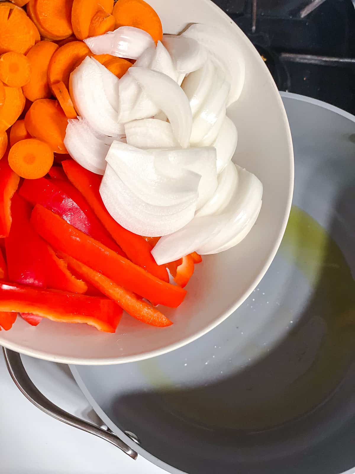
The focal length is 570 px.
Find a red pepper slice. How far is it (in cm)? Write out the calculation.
Pixel: (103, 258)
Edge pixels: (32, 217), (180, 304)
Span in pixels = √((180 - 32)² + (304 - 217)²) = 172 px
Actual span ≈ 9.0 cm
Distance from the camera = focal length × actual span / span in pixels = 570 × 9.0 / 172 = 29.8 cm
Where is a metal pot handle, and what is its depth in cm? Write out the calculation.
Pixel: (53, 408)
Edge pixels: (2, 350), (136, 459)
Span in pixels = √((136 - 2)² + (459 - 350)²) = 173 px
Actual span ≈ 10.6 cm
Distance from the camera = focal length × actual span / span in pixels = 570 × 10.6 / 173 = 34.9 cm
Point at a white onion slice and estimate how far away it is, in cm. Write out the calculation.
Pixel: (141, 210)
Edge pixels: (100, 191), (183, 226)
Span in pixels = √((183 - 100)² + (226 - 191)²) = 90 px
Actual span ≈ 4.7 cm
Distance from the camera = focal length × actual span / span in pixels = 570 × 4.7 / 90 = 29.8 cm
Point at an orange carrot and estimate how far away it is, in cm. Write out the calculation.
Pixel: (39, 70)
Edge pixels: (33, 101), (44, 41)
Span in pixels = √((44 - 33)² + (101 - 41)²) = 61 px
Actual span ≈ 3.2 cm
Distance from the camera = focal length × actual span / span in pixels = 570 × 3.2 / 61 = 29.9 cm
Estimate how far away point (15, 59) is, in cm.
28.2
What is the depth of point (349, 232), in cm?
41.1
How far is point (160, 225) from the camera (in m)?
0.298
